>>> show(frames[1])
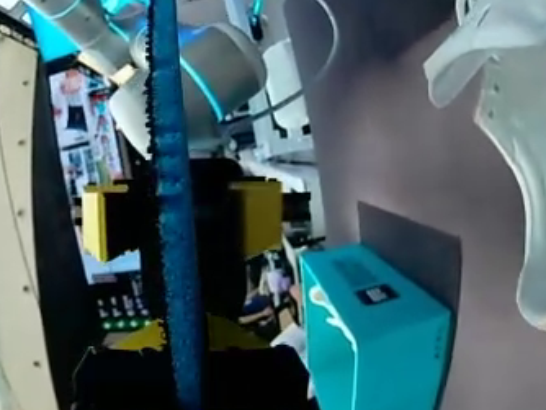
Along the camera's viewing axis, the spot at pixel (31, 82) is 17 feet out.
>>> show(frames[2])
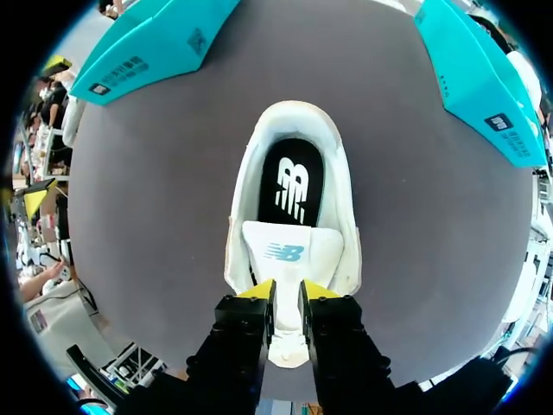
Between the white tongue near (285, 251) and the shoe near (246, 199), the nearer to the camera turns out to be the white tongue.
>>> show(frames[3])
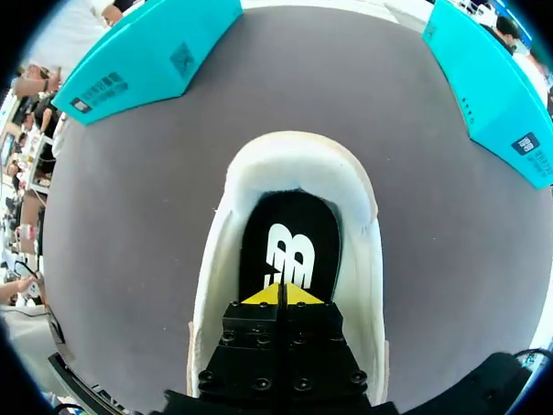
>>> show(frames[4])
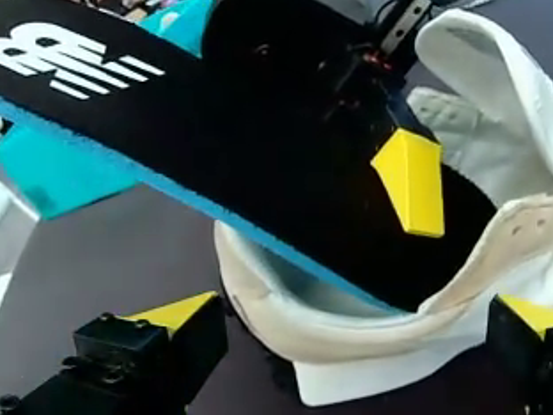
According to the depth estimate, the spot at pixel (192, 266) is 1 foot from the camera.
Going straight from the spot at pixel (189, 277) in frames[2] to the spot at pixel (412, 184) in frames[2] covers 1 foot.
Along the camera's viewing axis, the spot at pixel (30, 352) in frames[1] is 16 feet out.
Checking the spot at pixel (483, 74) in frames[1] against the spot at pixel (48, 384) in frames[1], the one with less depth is the spot at pixel (483, 74) in frames[1].
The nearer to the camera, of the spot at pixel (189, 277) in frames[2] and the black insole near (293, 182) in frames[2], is the black insole near (293, 182) in frames[2].
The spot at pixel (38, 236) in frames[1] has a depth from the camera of 18 feet.
